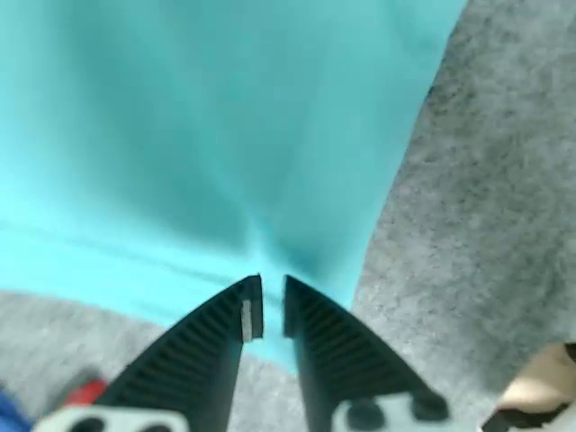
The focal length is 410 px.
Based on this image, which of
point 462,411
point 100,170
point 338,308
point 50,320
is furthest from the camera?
point 462,411

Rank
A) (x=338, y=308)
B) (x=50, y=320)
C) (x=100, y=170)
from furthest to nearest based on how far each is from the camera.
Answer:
1. (x=50, y=320)
2. (x=100, y=170)
3. (x=338, y=308)

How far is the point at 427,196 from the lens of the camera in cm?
14.1

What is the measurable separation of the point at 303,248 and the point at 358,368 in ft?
0.190

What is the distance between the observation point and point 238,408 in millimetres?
174

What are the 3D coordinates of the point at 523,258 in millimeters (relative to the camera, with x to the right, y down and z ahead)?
(88, 16, 151)

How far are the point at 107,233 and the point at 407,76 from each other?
11.2cm

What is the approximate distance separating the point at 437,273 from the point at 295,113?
0.080 meters

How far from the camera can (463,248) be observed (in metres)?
0.149

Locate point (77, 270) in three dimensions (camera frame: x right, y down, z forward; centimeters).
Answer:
(-7.5, 1.9, 14.7)

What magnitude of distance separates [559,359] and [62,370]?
204 millimetres

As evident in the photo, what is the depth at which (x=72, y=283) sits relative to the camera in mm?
149

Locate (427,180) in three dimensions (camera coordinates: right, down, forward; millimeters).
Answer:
(48, -12, 138)

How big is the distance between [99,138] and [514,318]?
0.544ft

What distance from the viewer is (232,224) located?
142 mm

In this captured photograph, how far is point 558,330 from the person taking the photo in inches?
6.42

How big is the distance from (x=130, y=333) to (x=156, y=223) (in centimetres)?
4.9

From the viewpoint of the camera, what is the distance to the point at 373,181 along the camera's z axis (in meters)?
0.138

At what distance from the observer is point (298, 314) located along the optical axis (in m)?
0.114

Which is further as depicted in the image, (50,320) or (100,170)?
(50,320)

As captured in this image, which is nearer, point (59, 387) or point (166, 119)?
point (166, 119)

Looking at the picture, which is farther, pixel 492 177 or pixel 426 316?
pixel 426 316

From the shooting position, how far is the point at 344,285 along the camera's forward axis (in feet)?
0.493
